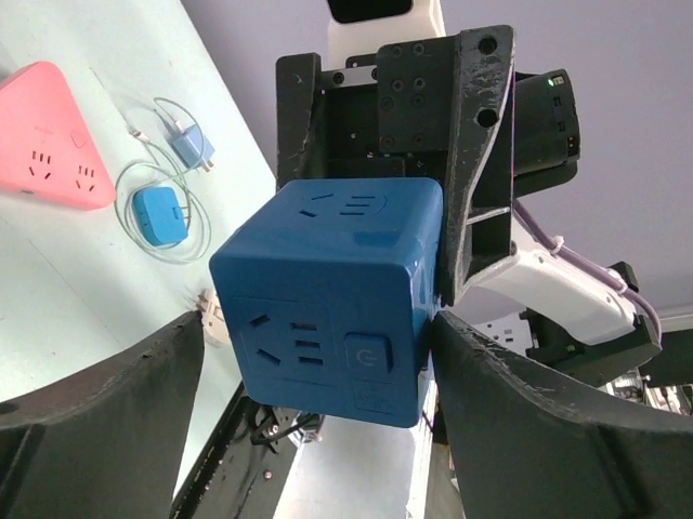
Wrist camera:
**Left or right of the claw is the pink triangular socket block at (15, 146)?
[A] right
[B] left**
[B]

**Range to the pink triangular socket block at (15, 146)?
[A] 698 millimetres
[B] 376 millimetres**
[B]

